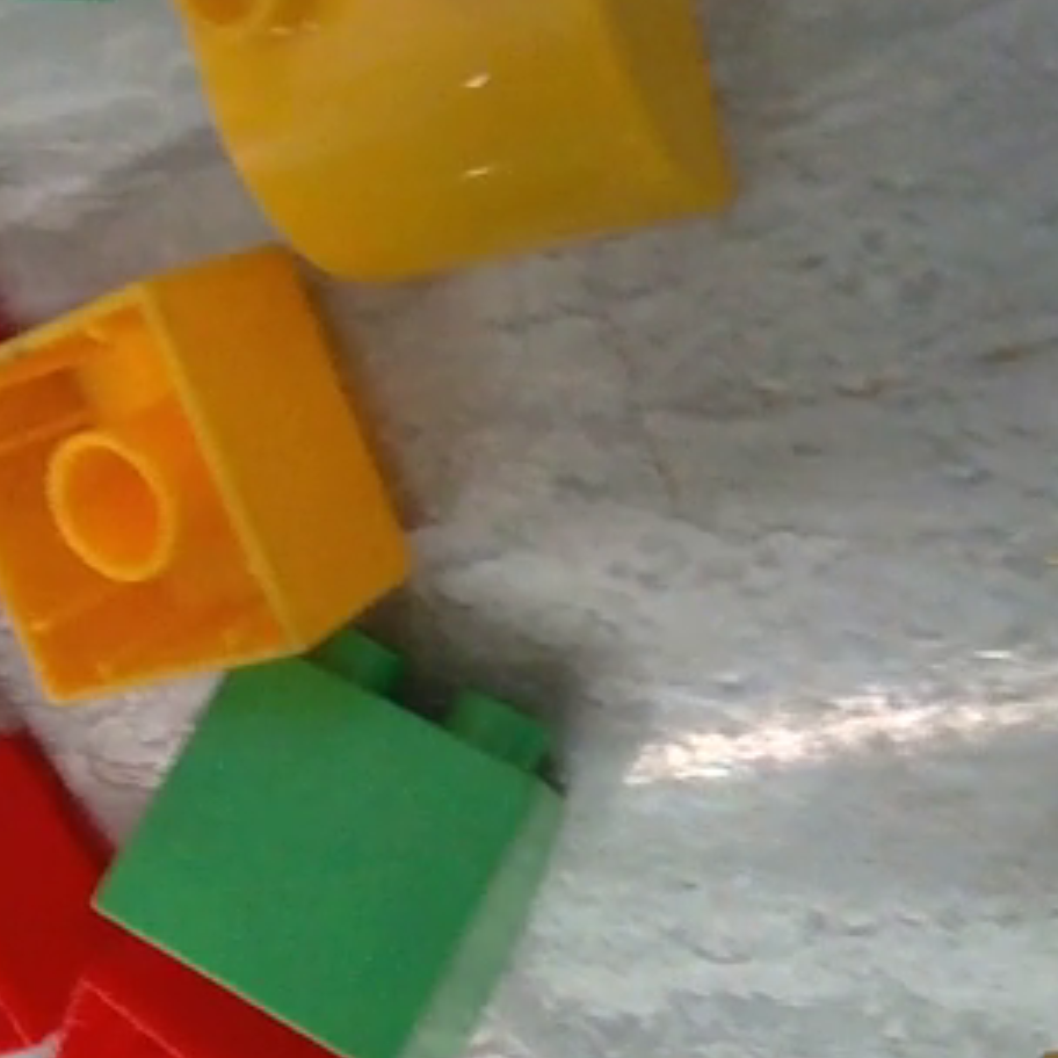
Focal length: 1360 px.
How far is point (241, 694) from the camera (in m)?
0.128
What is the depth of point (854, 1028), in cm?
13.1
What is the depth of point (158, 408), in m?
0.112
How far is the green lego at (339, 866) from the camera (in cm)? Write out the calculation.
Real span ~ 3.1 cm
Edge pixels: (260, 1005), (424, 718)
Apparent span = sqrt((424 - 260)**2 + (1005 - 718)**2) = 331 px
Distance from the camera = focal length * real span / apparent span = 1360 * 3.1 / 331 = 12.7 cm
